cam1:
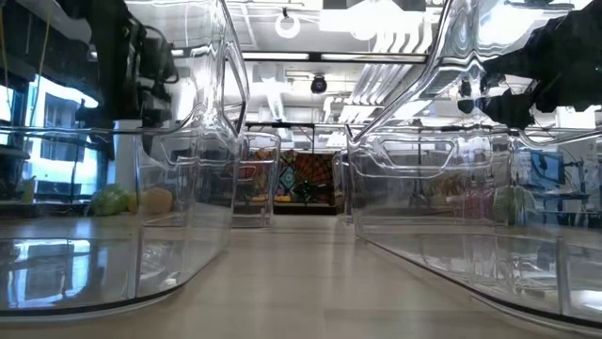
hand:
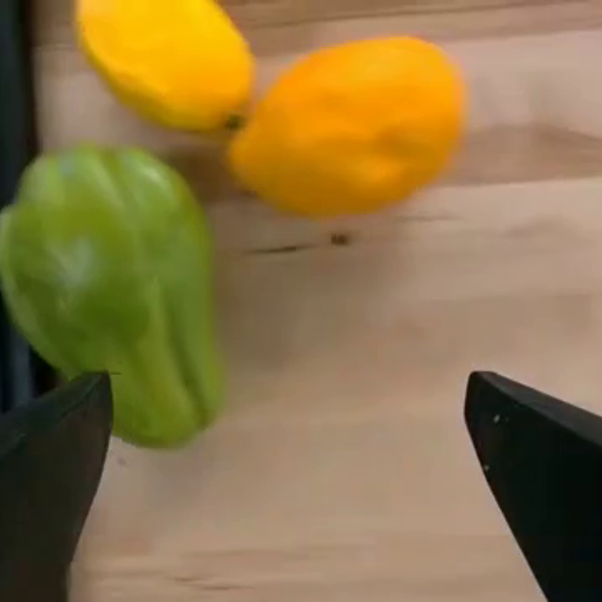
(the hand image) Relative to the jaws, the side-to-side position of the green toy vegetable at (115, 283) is 4.7 cm to the left.
